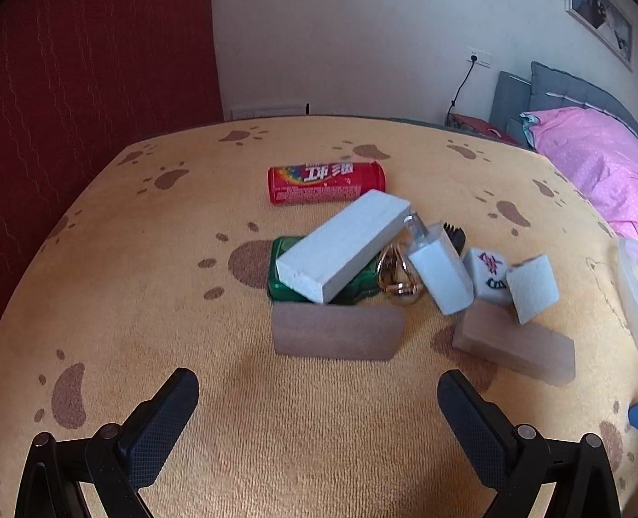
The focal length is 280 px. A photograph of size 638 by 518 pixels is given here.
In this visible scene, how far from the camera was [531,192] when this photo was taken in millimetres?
281

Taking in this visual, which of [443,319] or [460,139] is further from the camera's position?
[460,139]

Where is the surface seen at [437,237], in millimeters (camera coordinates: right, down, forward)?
(60, -12, 136)

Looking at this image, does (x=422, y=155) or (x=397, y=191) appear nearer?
(x=397, y=191)

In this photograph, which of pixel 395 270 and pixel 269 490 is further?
pixel 395 270

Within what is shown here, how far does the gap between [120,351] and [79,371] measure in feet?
0.120

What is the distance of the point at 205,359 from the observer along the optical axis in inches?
5.27

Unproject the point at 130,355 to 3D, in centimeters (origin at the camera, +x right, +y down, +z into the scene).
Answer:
(-11.0, 5.3, 13.1)

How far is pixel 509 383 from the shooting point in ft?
0.403

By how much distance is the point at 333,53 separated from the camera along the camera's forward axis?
1.154m

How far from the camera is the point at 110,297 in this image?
160mm

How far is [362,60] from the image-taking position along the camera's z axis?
1.187 meters

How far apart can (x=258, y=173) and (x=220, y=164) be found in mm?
55

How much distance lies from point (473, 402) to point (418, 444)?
0.049 m

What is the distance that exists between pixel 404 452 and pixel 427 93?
1.659 metres

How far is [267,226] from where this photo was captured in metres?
0.207

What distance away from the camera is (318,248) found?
14.2 cm

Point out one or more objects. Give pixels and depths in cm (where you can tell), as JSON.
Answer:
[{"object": "mahjong tile", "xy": [486, 270], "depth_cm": 15.7}, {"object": "orange paw-print cloth", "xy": [316, 435], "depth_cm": 11.0}, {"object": "red can", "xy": [326, 182], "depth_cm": 20.9}, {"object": "red curtain", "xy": [63, 113]}, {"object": "green tin", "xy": [278, 290], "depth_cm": 14.7}, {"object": "dark wooden block", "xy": [337, 332], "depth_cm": 12.1}]
